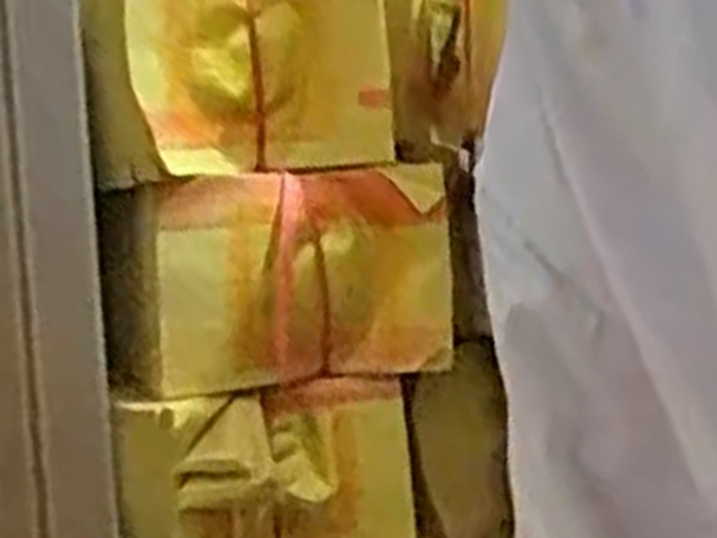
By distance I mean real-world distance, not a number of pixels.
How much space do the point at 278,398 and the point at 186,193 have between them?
0.160 meters

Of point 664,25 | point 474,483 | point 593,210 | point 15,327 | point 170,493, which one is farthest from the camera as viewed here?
point 474,483

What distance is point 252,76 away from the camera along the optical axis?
96.8 cm

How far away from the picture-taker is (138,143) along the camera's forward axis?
886 millimetres

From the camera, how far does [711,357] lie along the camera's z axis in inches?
11.75

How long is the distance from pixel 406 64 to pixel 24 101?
42.8cm

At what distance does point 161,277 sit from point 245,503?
0.171 m

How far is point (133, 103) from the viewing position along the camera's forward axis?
0.887 meters

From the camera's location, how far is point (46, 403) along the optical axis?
643mm

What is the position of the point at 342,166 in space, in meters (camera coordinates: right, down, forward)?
(-0.011, -0.074, 0.965)

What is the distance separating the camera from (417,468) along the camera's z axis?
1008 mm

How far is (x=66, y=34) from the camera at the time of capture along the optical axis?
0.637m

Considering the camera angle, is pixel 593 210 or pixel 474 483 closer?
pixel 593 210

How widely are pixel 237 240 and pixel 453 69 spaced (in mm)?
259

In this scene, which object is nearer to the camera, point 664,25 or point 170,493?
point 664,25

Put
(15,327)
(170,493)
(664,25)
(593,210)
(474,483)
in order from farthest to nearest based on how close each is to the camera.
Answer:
(474,483), (170,493), (15,327), (593,210), (664,25)

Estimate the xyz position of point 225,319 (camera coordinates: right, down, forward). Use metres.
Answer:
(-0.093, 0.035, 0.935)

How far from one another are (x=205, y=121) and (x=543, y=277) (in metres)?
0.638

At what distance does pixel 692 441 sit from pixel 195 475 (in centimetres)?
62.8

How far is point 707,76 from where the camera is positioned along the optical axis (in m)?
0.277

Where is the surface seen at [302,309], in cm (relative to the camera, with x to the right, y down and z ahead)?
(-4.0, 2.9, 96.0)

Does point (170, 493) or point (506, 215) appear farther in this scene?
point (170, 493)

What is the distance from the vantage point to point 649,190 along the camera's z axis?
0.983 feet
